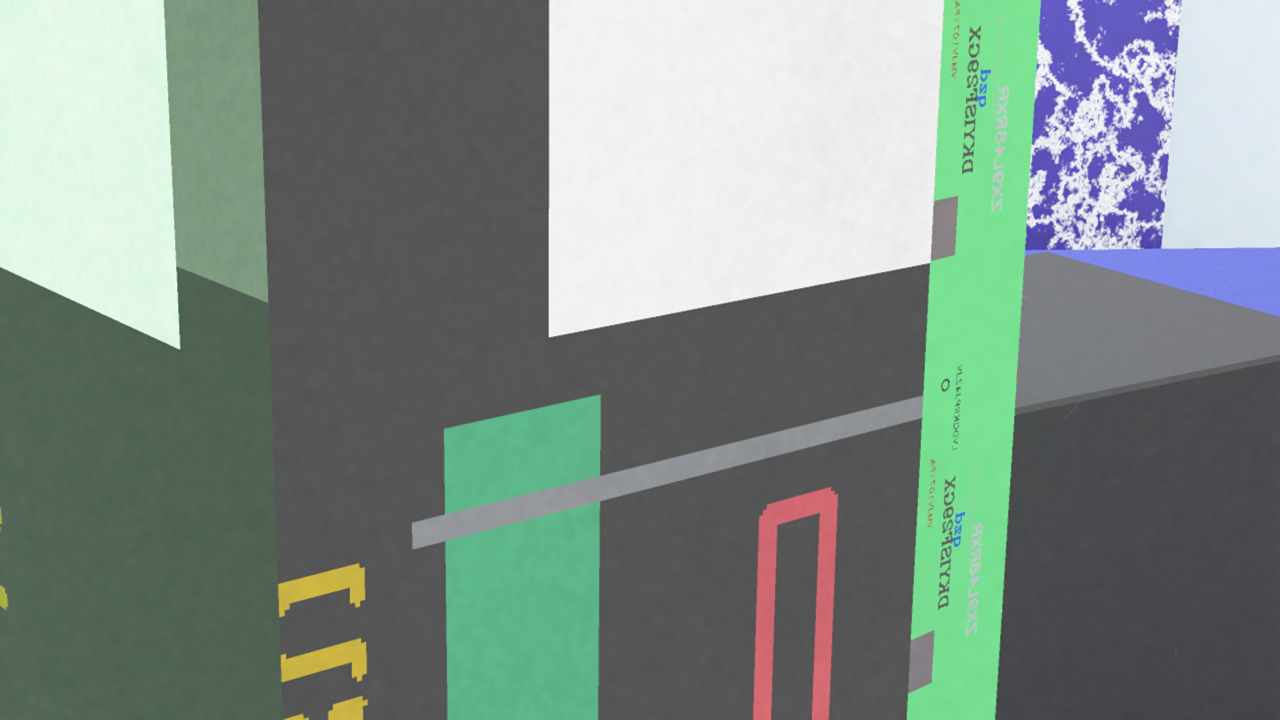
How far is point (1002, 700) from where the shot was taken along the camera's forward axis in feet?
1.122

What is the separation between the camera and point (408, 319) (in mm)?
129

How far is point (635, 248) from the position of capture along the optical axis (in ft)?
0.458

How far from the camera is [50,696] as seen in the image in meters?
0.159

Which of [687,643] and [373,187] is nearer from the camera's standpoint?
[373,187]

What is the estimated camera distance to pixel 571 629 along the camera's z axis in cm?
14.4

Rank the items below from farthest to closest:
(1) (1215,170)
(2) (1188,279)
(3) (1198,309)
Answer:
1. (1) (1215,170)
2. (2) (1188,279)
3. (3) (1198,309)

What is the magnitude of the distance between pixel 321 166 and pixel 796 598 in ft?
0.175

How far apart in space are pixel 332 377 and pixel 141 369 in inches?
0.69

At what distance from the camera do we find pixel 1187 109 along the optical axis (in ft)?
14.865

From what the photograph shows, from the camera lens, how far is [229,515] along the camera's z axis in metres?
0.131

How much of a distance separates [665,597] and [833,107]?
3.6 centimetres

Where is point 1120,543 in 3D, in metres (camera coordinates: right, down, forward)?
(0.078, 0.030, 0.349)

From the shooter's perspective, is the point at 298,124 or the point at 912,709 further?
the point at 912,709

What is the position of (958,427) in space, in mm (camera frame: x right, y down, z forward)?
(40, 9, 270)

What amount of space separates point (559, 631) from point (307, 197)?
0.036 m

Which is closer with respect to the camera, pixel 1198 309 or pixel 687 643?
pixel 687 643

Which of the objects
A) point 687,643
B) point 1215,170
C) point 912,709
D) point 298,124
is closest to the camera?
point 298,124

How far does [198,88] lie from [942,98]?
0.143 m

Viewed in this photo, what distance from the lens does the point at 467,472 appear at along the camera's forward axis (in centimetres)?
13.5

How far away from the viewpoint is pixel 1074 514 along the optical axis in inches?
13.42

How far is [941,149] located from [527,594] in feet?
0.426

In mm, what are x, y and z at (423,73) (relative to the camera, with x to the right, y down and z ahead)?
(-13, -17, 126)
